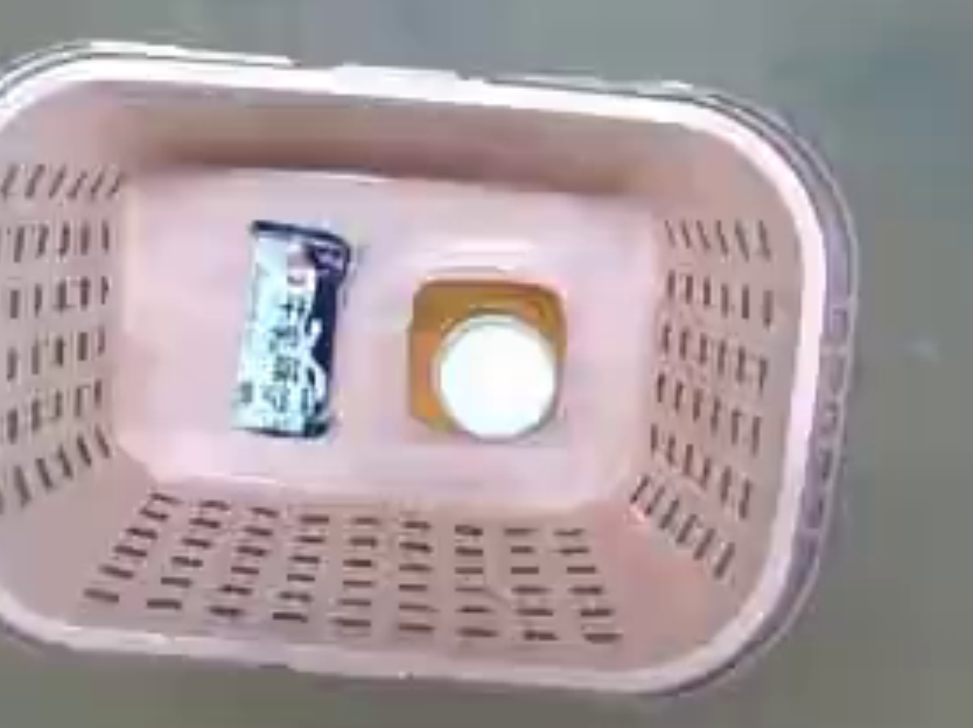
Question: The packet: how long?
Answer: 0.091 m

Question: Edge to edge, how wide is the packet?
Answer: 0.039 m

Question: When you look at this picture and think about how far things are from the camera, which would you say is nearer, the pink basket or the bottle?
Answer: The bottle

